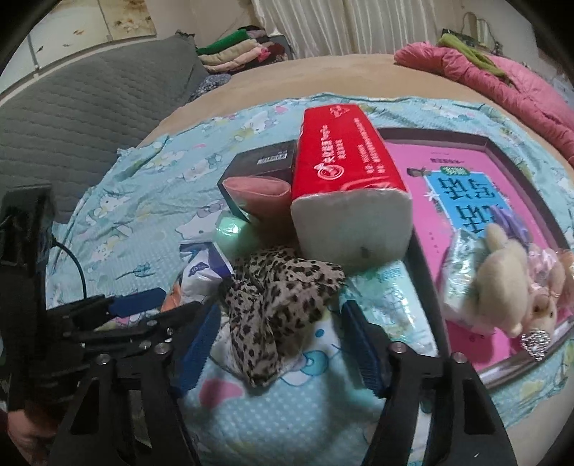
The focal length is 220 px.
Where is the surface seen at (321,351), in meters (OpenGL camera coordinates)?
(0.028, -0.076, -0.143)

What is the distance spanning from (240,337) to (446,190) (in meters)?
0.250

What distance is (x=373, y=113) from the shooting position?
35.7 cm

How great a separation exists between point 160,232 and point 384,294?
0.277 m

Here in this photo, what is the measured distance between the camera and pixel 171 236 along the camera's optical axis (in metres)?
0.259

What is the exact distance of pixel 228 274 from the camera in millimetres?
148

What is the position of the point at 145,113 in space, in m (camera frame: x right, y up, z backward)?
(-0.618, 0.591, -0.722)

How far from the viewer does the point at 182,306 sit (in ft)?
0.461

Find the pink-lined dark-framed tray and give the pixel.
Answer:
(483, 156)

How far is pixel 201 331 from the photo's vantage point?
88mm

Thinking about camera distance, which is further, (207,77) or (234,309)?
(207,77)

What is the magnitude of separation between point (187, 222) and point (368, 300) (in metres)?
0.237

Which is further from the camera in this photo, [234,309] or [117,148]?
[117,148]

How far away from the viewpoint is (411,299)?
0.120 metres

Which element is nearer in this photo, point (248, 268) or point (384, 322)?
point (384, 322)

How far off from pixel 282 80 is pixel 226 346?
90.8cm

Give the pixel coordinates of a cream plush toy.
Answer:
[502, 272]

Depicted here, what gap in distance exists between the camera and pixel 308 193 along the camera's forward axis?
11.9 cm

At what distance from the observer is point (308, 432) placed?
10.5 centimetres
